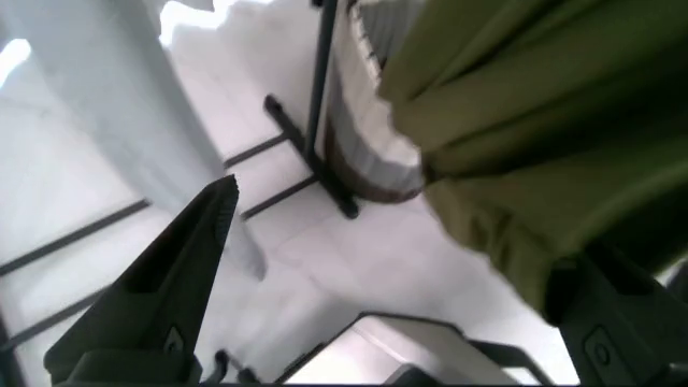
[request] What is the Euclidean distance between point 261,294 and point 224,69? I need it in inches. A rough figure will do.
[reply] 25
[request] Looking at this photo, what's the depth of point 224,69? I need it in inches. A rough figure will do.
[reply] 39
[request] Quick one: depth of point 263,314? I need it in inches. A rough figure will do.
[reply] 29
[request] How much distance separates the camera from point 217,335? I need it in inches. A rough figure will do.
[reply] 28
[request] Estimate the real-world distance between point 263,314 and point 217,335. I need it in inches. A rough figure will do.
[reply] 4
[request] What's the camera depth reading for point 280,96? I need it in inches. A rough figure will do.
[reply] 39
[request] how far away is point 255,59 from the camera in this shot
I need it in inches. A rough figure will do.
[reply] 40
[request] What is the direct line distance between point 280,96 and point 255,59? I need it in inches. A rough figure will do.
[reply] 6
